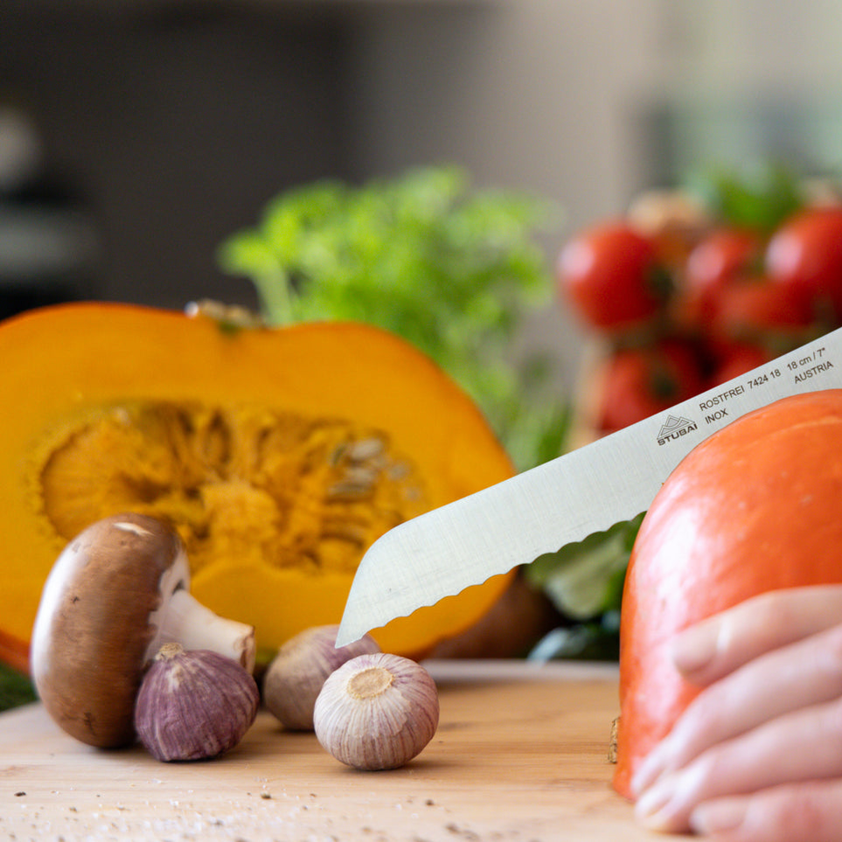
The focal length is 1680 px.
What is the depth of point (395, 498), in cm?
47.7
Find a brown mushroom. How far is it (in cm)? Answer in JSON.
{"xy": [119, 625], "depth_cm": 40.4}
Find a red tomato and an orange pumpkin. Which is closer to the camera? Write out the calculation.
Red tomato: at (812, 255), depth ~ 74.2 cm
Orange pumpkin: at (815, 530), depth ~ 35.3 cm
Compare the depths: 35.3 < 74.2
Closer to the camera: orange pumpkin
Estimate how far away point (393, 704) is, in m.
0.397
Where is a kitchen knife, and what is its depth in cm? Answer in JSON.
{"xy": [672, 431], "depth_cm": 41.9}
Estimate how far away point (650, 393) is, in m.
0.782
